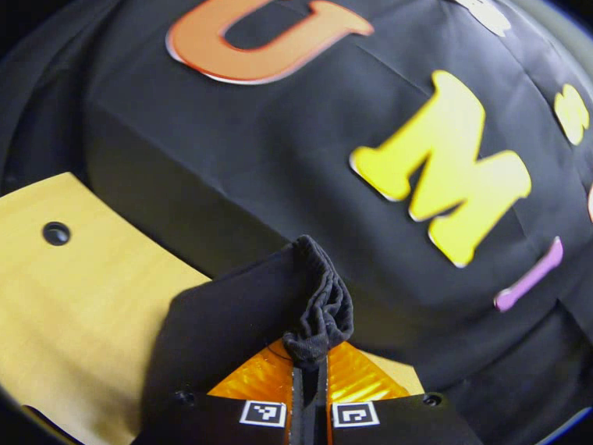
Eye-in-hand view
**Question:** What distance separates the spot at (392, 64) from the camera, in mm? No need to be exact. Spell it out.
**Answer:** Three hundred twenty-one millimetres.

**Question:** What's the range from the camera to the spot at (471, 394), in mm? No need to be exact. Spell it out.
**Answer:** Five hundred thirty-four millimetres.

**Question:** Quick one: the spot at (425, 347) or the spot at (187, 203), which is farther out from the camera?
**Answer:** The spot at (425, 347).

**Question:** Please give distance of the spot at (425, 347) from the spot at (165, 229). Answer in mm. No need to be exact. Spell it out.
**Answer:** Seven hundred forty-four millimetres.

**Question:** What distance separates the spot at (504, 201) from the spot at (290, 164), in mm? No need to be exact. Spell it out.
**Answer:** Four hundred fifty-one millimetres.

**Question:** Roughly how far is the spot at (471, 394) from the spot at (392, 64) in the actual scene, in mm? No need to be exact. Spell it out.
**Answer:** One thousand one hundred sixty-four millimetres.

**Question:** Let me know the depth of the spot at (290, 164). Answer in mm. No need to be exact. Spell it out.
**Answer:** Three hundred seventy-two millimetres.

**Question:** Guess how far the spot at (504, 201) is from the lens. Answer in mm. No need to be exact. Spell it out.
**Answer:** Three hundred ninety-four millimetres.

